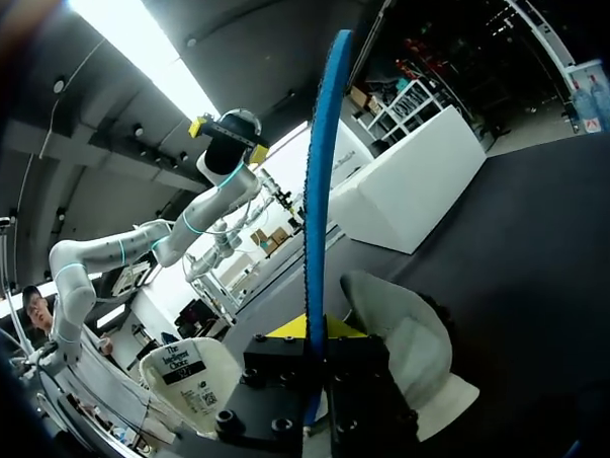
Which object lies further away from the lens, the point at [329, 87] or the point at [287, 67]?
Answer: the point at [287, 67]
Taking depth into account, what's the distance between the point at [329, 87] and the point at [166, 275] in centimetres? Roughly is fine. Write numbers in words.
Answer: six hundred six centimetres
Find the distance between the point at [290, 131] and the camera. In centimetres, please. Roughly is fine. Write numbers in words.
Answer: four hundred sixty-one centimetres
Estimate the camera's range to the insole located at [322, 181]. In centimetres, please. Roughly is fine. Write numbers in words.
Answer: eight centimetres
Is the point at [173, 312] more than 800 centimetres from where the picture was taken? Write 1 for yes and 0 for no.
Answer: 0
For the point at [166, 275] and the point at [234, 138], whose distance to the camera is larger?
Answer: the point at [166, 275]
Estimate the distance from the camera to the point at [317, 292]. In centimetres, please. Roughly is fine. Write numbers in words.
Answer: nine centimetres
